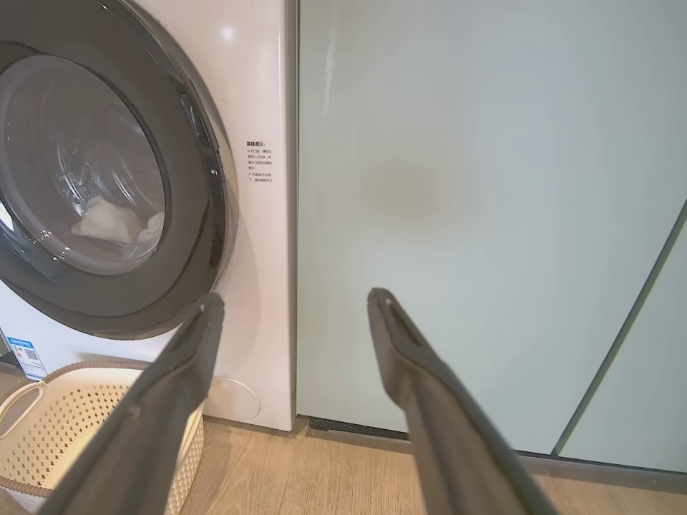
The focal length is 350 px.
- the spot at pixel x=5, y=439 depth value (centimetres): 44
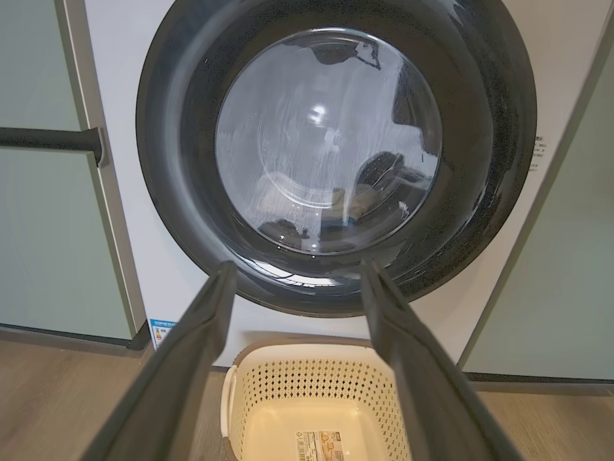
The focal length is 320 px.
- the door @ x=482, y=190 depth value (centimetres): 40
